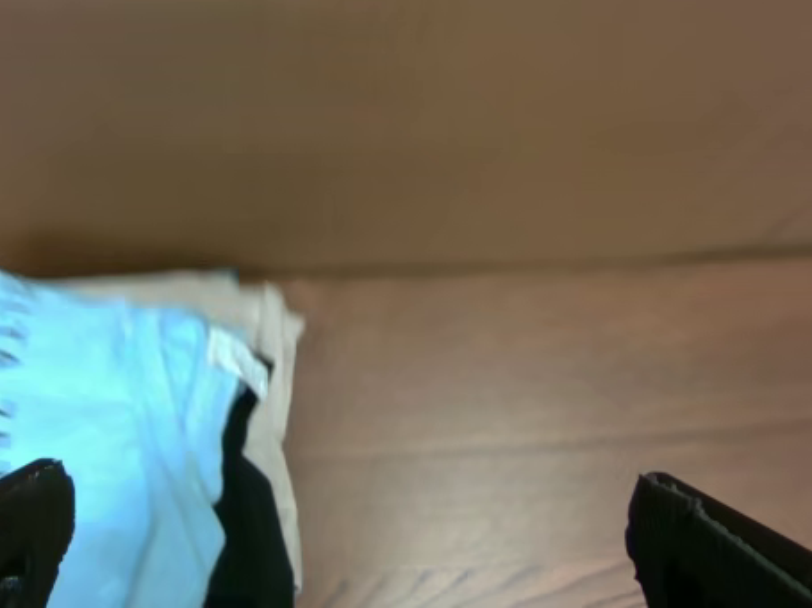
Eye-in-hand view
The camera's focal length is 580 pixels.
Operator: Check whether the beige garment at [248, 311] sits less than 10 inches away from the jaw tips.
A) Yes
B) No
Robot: B
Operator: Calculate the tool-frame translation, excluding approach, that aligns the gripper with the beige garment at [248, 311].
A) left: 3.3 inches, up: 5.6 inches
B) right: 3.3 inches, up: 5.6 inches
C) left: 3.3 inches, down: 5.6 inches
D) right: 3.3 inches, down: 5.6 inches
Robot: C
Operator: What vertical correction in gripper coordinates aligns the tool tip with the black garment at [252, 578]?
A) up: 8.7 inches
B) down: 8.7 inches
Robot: B
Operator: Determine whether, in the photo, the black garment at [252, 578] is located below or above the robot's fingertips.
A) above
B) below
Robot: B
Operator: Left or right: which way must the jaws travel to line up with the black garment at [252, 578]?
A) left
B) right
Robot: A
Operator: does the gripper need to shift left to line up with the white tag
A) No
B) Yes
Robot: B
